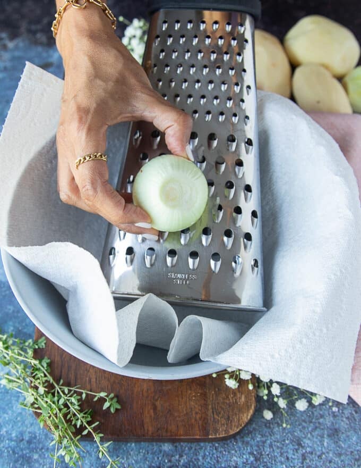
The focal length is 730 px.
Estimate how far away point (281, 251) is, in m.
0.62
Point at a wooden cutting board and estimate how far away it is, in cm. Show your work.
Location: (157, 401)
Endpoints: (34, 355), (246, 422)
Size in pixels = sqrt((246 - 34)^2 + (422 - 355)^2) = 222 px
True size ≈ 19.1 cm
Depth = focal length * true size / size in pixels = 730 * 19.1 / 222 = 62.8 cm
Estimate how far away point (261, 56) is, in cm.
78.6
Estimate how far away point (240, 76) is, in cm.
65.1
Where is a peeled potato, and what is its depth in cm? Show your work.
Location: (272, 64)
Endpoints: (261, 29), (282, 95)
Size in pixels = sqrt((282 - 261)^2 + (95 - 29)^2) = 69 px
True size ≈ 7.5 cm
Depth = focal length * true size / size in pixels = 730 * 7.5 / 69 = 79.3 cm
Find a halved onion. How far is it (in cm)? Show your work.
Location: (171, 192)
Endpoints: (149, 160), (192, 224)
Size in pixels = sqrt((192 - 149)^2 + (224 - 160)^2) = 77 px
True size ≈ 6.0 cm
Depth = focal length * true size / size in pixels = 730 * 6.0 / 77 = 56.9 cm
